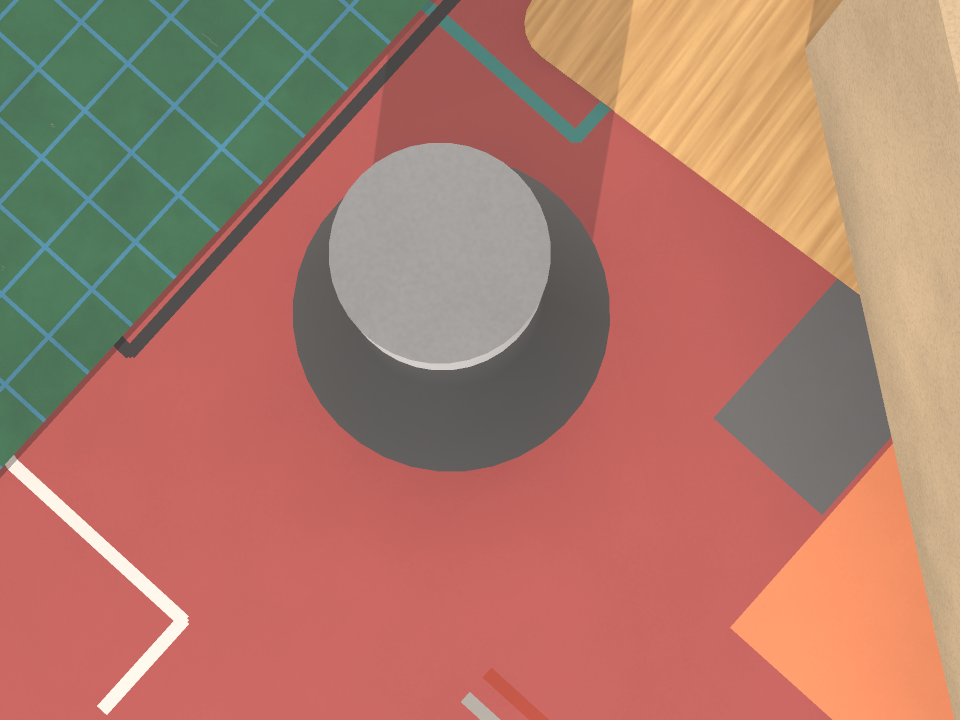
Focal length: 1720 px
Q: Which one's nearer, the bottle at (447,305) or the spot at (233,514)? Reply in plain English.
A: The bottle at (447,305) is the nearer one.
Q: Let me know the depth of the spot at (423,426). Reply in plain English.
A: 302 mm, roughly.
Q: Find which of the spot at (107,149) and the spot at (403,411) lies farther from the camera. Reply in plain English.
A: The more distant is the spot at (107,149).
Q: The spot at (923,498) — depth? Reply in plain English.
A: Its depth is about 440 mm.
